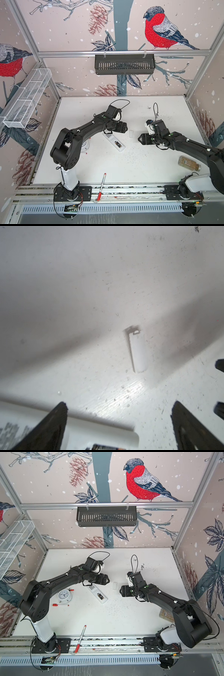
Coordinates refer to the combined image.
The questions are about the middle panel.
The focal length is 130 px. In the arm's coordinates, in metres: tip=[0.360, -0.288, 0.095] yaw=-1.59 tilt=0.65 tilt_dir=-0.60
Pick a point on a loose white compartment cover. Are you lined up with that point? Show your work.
Loose white compartment cover: at (139, 352)
Where the gripper would land if lowered straight down: (94, 379)
Offset right in the picture ≈ 0.068 m
Offset up in the picture ≈ 0.032 m
Picture right, in the arm's axes = (cos(yaw), sin(yaw)) = (cos(-1.59), sin(-1.59)) = (-0.019, -1.000)
Picture up, in the arm's axes = (-sin(yaw), cos(yaw)) = (1.000, -0.019)
Move = offset right * picture right + offset up * picture up = 0.068 * (-0.019, -1.000) + 0.032 * (1.000, -0.019) = (0.031, -0.069) m
Goal = tip + move = (0.360, -0.288) + (0.031, -0.069) = (0.391, -0.357) m
Length of the move = sqrt(0.031^2 + (-0.069)^2) = 0.076 m
Lined up (within 0.02 m)? 0.076 >= 0.02, so no
